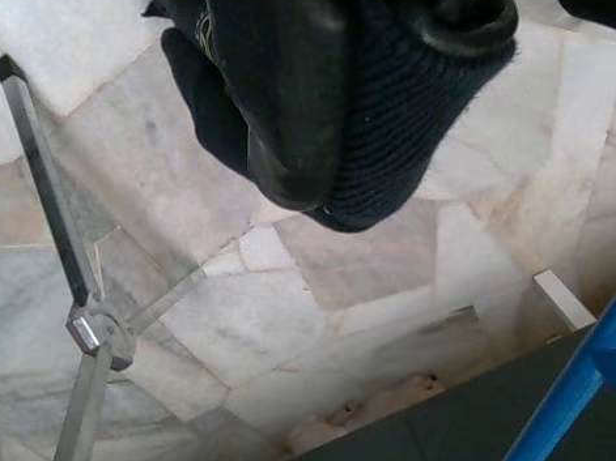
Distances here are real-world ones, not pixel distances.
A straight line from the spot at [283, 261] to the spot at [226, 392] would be 357 mm long.
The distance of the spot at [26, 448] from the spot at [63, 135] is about 722 mm.
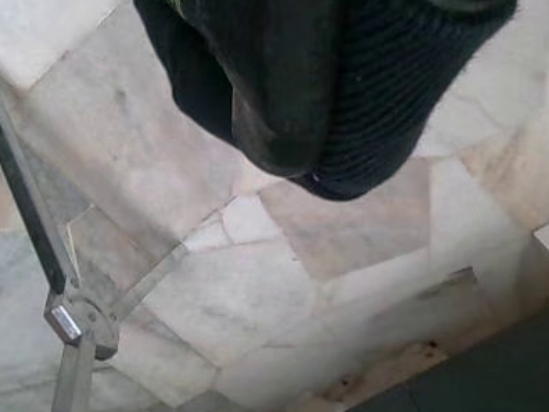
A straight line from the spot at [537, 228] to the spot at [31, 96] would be 925 mm long.
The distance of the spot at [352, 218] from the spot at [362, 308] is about 236 mm.
